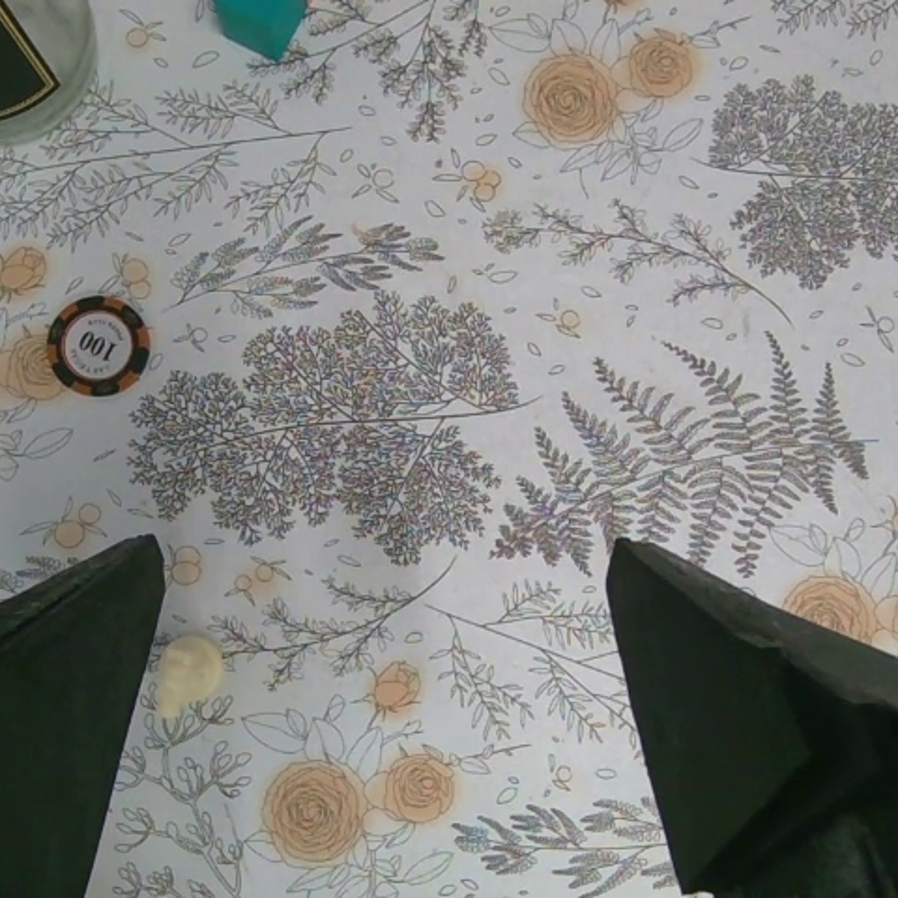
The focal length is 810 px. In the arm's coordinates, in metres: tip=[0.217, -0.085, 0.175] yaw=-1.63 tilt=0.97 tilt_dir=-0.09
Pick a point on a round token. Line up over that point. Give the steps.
Round token: pixel (96, 332)
Spot straight below the gripper: (369, 545)
Error right in the image ≈ -0.108 m
Error up in the image ≈ 0.082 m
Image right, in the arm's axes = (cos(yaw), sin(yaw)) = (cos(-1.63), sin(-1.63)) = (-0.059, -0.998)
Image up, in the arm's axes = (-sin(yaw), cos(yaw)) = (0.998, -0.059)
Move = error right * image right + error up * image up = -0.108 * (-0.059, -0.998) + 0.082 * (0.998, -0.059) = (0.088, 0.103) m
Goal = tip + move = (0.217, -0.085) + (0.088, 0.103) = (0.305, 0.018) m
Length of the move = sqrt(0.088^2 + 0.103^2) = 0.135 m
Lined up to begin with (within 0.02 m)? 0.135 >= 0.02, so no
